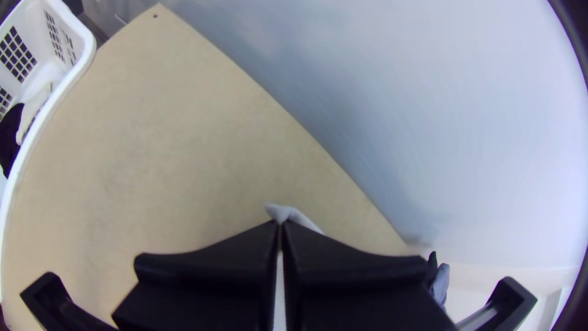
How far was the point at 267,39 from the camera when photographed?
37.2cm

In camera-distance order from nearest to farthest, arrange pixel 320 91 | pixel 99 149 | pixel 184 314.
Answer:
pixel 184 314 → pixel 99 149 → pixel 320 91

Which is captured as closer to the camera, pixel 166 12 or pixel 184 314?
pixel 184 314

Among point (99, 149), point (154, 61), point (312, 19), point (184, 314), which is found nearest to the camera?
point (184, 314)

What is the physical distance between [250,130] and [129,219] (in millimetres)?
217

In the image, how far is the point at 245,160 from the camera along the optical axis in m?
0.308

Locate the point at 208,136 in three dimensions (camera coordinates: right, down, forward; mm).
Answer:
(-98, -46, 281)

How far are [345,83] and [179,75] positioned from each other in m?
0.300

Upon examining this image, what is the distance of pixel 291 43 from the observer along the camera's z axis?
0.355 m

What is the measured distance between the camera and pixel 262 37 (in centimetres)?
37.2

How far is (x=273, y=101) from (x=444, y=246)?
924 millimetres

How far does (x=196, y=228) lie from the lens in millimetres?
265

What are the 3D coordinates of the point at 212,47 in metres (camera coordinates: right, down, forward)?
(-0.106, -0.194, 0.284)

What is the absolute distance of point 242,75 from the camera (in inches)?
12.18

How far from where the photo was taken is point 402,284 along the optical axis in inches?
1.52

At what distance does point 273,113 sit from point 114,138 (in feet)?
0.805

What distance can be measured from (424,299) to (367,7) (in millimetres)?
346

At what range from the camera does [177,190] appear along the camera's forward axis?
25.6cm

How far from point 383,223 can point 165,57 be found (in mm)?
589

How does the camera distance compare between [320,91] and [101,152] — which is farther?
[320,91]

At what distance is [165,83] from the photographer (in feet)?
0.816

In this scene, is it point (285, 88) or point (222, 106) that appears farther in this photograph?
point (285, 88)

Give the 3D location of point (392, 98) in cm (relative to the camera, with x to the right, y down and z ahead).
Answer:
(21.4, -13.4, 34.4)
